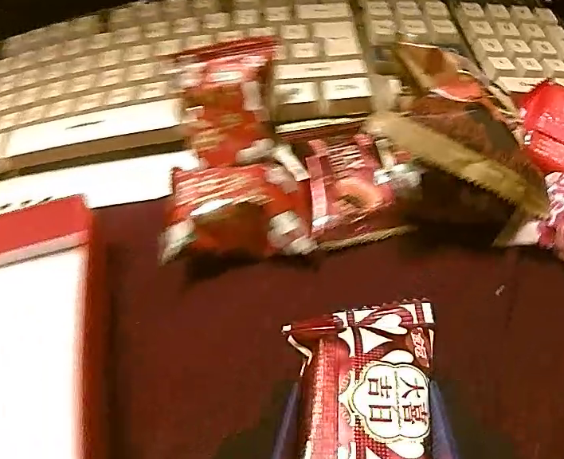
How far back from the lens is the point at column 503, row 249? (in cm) ~19.3 centimetres
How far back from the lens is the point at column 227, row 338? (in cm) ~18.0 centimetres
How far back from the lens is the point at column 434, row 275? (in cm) ~18.9 centimetres
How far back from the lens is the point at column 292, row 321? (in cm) ~18.2 centimetres
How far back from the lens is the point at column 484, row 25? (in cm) ~27.3 centimetres
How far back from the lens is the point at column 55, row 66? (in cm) ~27.8 centimetres
